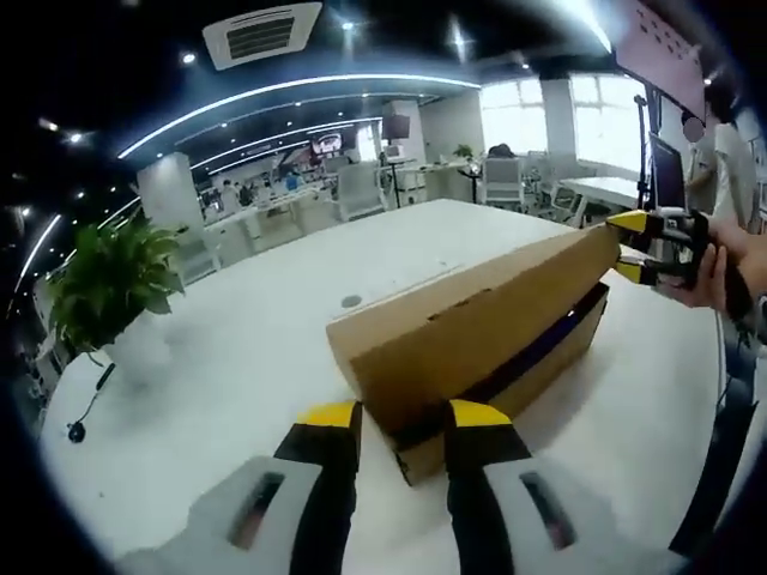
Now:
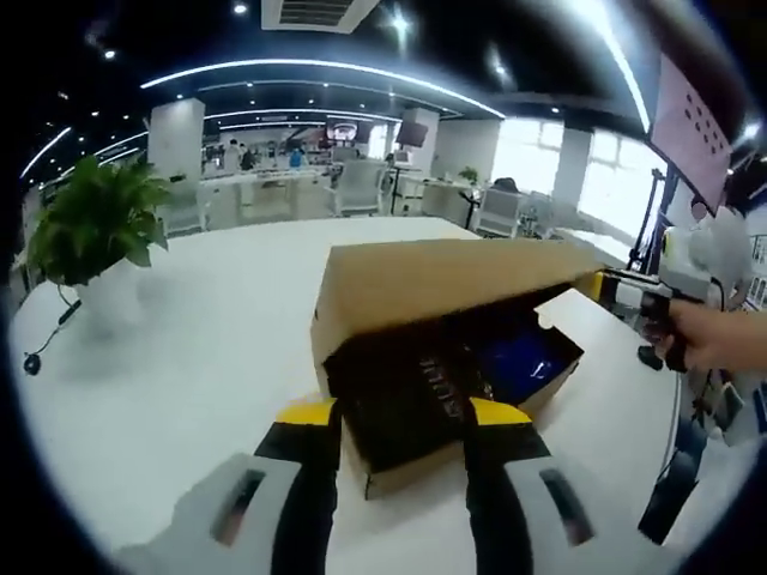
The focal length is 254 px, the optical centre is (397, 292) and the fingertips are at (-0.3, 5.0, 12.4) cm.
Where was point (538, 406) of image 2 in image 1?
[574, 355]
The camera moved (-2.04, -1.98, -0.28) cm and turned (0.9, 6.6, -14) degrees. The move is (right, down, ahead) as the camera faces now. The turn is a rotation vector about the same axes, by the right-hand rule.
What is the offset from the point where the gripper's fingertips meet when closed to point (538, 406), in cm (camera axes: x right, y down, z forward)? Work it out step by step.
Same point in image 1: (574, 355)
Lens distortion: too large to triangulate
Depth ≈ 26.9 cm
Right of the camera ≈ 18.4 cm
Down from the camera ≈ 15.0 cm
From the fingertips = (right, down, depth) - fingertips = (18.4, 15.0, 26.9) - (-0.3, 5.0, 12.4) = (18.7, 10.0, 14.5) cm
Between the fingers? no
